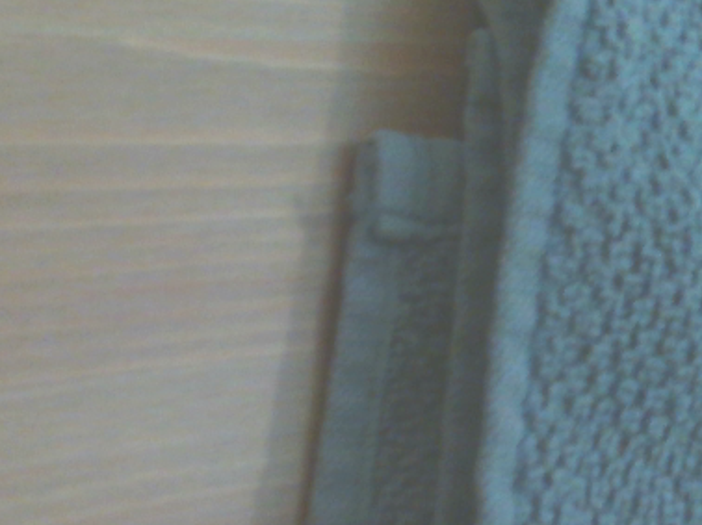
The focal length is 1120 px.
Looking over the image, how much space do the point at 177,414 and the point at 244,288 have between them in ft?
0.068

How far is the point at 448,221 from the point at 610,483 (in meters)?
0.044

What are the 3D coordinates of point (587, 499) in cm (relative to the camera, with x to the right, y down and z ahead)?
(3.2, 3.2, 15.8)

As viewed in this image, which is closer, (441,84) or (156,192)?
(156,192)

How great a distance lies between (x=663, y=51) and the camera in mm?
182

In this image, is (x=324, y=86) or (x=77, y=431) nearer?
(x=77, y=431)

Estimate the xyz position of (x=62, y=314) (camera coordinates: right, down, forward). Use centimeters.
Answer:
(-3.8, 0.7, 14.6)

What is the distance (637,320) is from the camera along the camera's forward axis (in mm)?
167

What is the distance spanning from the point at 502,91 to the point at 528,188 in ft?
0.069

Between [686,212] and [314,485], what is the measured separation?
6.9 cm

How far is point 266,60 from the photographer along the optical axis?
0.167 metres

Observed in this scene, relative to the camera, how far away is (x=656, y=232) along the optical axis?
17.1cm

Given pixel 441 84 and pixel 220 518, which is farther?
pixel 441 84

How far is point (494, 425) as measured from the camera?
15.2 cm

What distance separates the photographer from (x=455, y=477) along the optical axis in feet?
0.527

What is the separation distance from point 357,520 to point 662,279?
57 millimetres

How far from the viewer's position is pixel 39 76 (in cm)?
14.8

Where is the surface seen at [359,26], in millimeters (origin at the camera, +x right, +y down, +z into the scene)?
(1, -37, 177)

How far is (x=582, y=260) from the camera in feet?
0.538

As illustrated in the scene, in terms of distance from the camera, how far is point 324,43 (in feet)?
0.569

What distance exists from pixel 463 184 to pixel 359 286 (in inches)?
0.91
